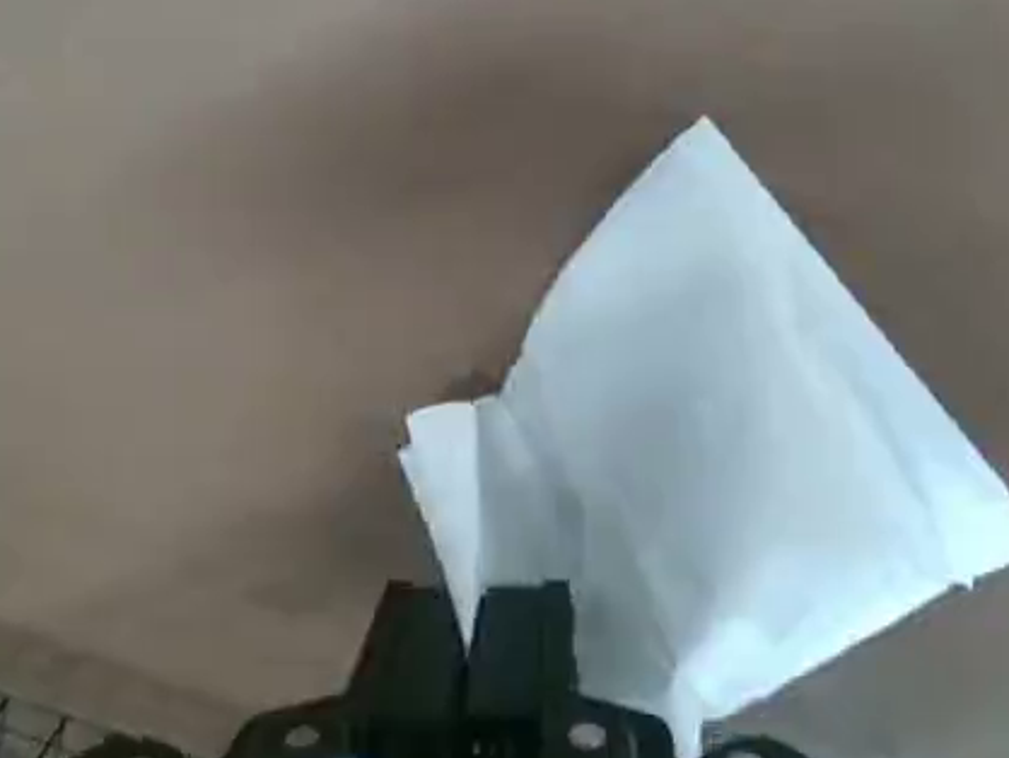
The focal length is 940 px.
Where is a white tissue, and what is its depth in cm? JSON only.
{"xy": [708, 447], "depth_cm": 16.6}
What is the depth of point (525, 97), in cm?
16.0
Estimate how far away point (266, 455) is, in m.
0.189
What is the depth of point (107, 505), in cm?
19.6
